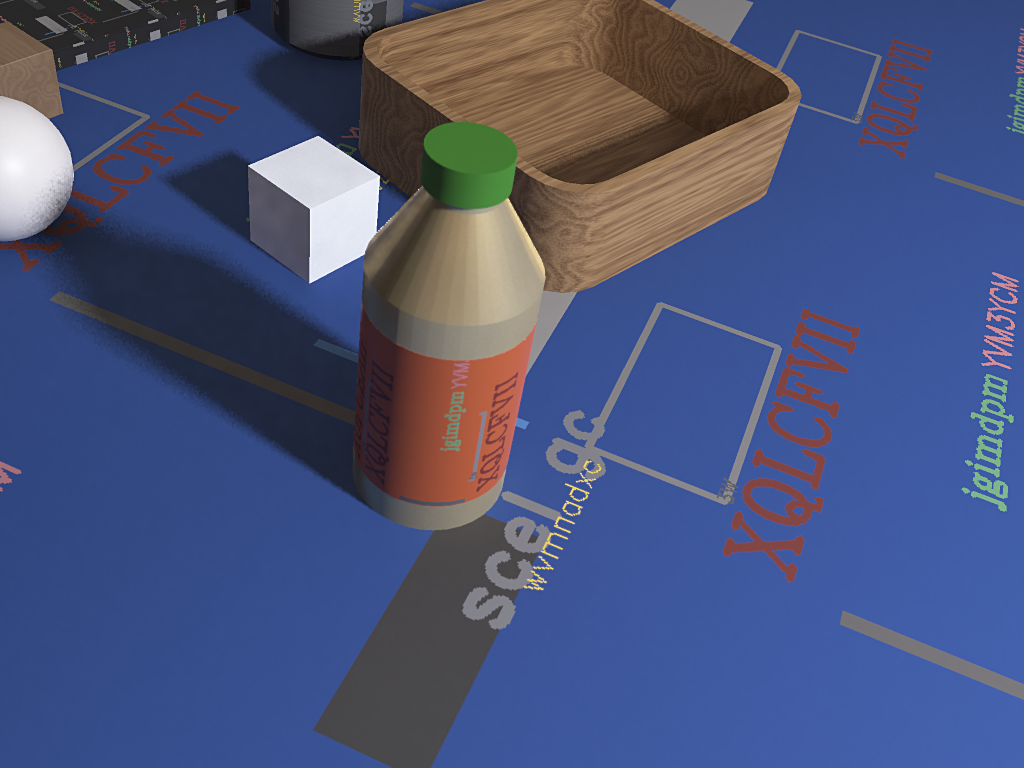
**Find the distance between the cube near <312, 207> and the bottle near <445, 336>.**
16.9 cm

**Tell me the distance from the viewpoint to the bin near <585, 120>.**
66.2 cm

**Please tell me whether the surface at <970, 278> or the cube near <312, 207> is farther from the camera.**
the surface at <970, 278>

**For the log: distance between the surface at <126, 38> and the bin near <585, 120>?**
28.4 cm

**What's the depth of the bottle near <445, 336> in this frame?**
35.2 cm

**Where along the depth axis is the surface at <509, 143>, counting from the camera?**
34.3 cm

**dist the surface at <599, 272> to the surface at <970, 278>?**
22.2 cm

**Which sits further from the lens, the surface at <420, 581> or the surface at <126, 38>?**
the surface at <126, 38>

